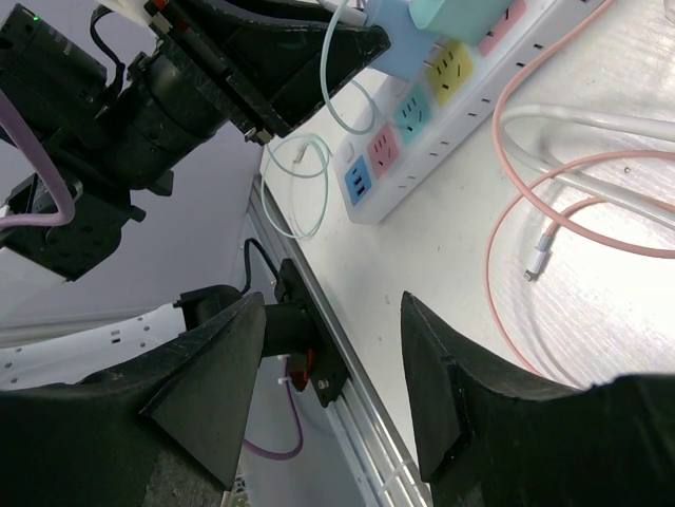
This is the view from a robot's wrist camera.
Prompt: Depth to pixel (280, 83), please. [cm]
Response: Around 25 centimeters

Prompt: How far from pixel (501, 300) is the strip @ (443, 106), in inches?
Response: Around 5 inches

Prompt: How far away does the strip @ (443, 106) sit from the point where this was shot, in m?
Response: Around 0.27 meters

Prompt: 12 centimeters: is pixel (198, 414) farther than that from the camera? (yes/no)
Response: No

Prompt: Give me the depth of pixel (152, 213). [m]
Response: Around 0.67 meters

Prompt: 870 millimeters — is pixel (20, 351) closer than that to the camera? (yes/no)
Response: Yes

